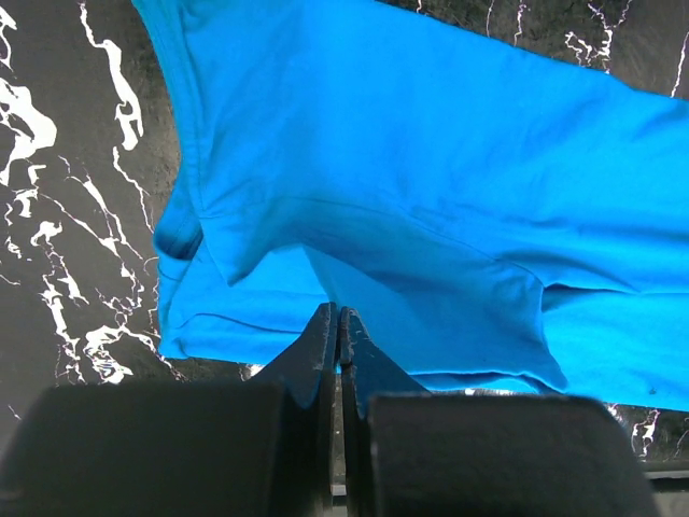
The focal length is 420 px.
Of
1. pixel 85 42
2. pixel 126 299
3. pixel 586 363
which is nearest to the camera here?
pixel 85 42

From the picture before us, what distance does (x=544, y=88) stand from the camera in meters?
0.214

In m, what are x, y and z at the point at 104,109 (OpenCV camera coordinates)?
(-0.125, -0.079, 0.215)

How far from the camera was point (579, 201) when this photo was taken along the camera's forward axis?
24.3 cm

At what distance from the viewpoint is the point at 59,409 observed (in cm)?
3.2

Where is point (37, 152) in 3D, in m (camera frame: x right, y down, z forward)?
(-0.166, -0.059, 0.223)

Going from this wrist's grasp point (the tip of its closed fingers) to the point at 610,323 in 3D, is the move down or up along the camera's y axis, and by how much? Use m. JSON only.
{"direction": "down", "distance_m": 0.023}

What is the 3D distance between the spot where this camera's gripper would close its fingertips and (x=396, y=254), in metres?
0.107

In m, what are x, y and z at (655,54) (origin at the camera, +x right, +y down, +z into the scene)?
(0.160, -0.108, 0.216)

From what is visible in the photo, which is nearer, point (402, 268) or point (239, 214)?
point (239, 214)

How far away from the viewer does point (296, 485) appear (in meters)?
0.050

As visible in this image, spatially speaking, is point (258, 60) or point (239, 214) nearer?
point (258, 60)

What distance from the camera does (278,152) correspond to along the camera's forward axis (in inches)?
8.53

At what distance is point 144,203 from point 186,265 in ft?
0.144

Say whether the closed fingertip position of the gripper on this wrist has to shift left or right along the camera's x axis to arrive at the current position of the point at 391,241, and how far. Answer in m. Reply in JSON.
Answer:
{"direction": "right", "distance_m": 0.028}

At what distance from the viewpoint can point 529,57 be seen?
20.8 centimetres

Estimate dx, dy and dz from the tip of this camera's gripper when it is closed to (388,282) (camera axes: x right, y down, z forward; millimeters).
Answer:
(27, -7, 102)

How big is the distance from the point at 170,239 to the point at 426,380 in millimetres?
163

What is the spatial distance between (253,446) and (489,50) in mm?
224

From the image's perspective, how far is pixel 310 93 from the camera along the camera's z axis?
0.675 feet

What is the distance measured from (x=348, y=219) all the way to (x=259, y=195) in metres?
0.051

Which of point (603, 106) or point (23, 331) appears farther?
point (23, 331)

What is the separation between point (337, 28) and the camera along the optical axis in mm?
195

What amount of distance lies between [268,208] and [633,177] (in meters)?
0.208

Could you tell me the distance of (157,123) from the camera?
0.220 meters

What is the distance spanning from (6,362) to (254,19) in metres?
0.281

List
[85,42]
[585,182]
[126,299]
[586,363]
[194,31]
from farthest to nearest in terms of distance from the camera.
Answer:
1. [586,363]
2. [126,299]
3. [585,182]
4. [85,42]
5. [194,31]
